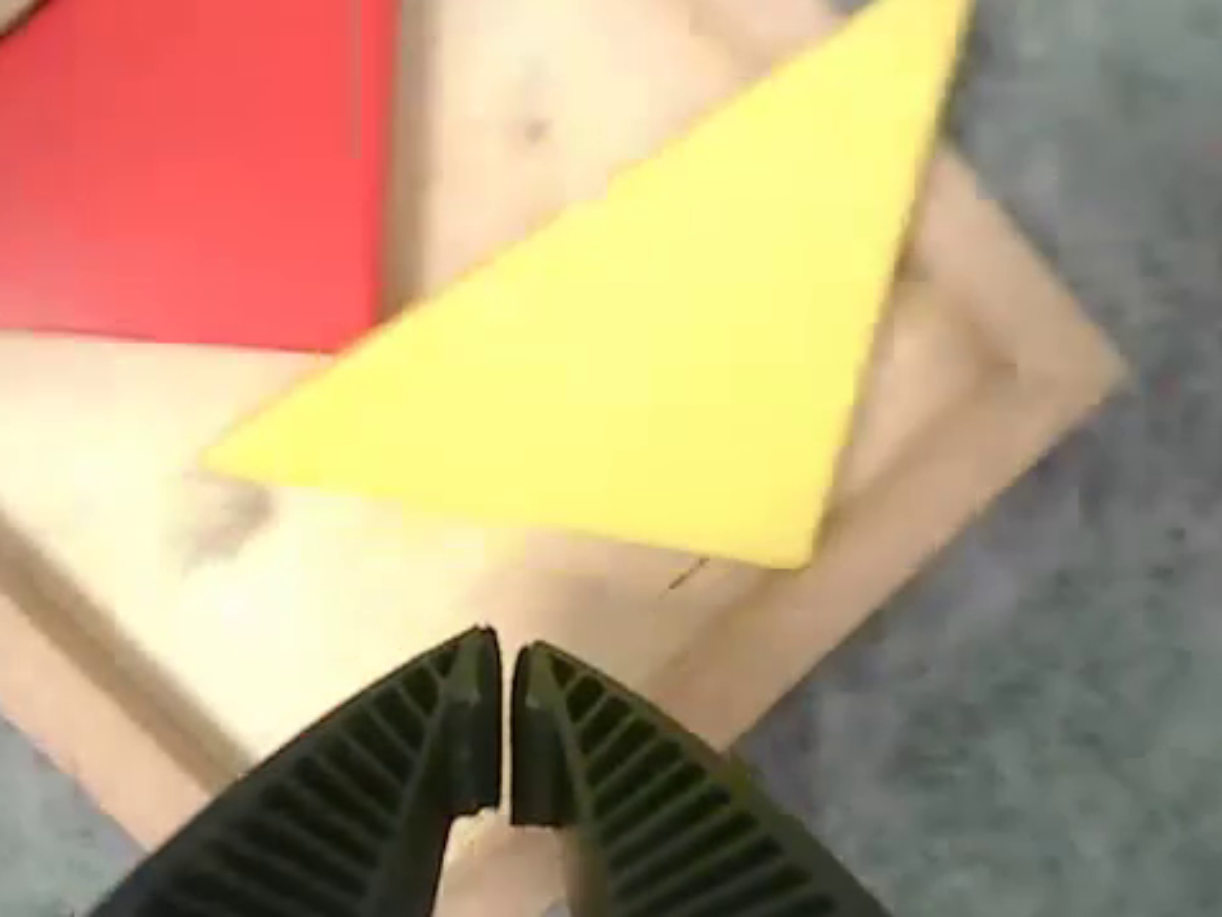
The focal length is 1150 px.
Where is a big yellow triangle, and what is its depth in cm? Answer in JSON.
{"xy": [657, 362], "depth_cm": 14.3}
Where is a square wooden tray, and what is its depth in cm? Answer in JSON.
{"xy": [32, 644], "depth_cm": 13.6}
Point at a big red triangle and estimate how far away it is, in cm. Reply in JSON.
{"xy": [160, 129], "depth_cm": 13.9}
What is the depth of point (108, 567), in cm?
14.3
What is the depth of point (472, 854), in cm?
14.5
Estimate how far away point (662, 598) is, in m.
0.15
